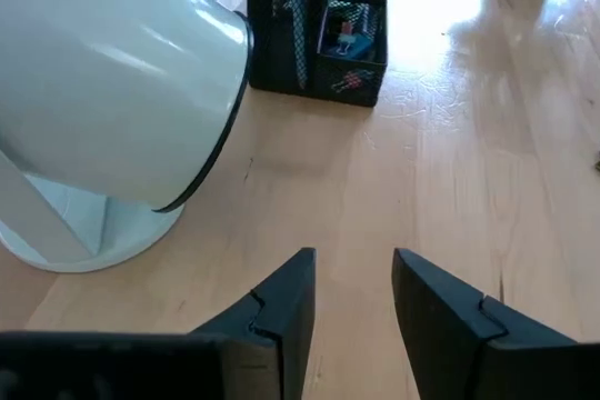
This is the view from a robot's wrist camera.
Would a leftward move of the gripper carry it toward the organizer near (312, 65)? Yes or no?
yes
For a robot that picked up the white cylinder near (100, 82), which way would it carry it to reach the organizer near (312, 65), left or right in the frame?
right
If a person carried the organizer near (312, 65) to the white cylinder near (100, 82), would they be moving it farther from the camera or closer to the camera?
closer
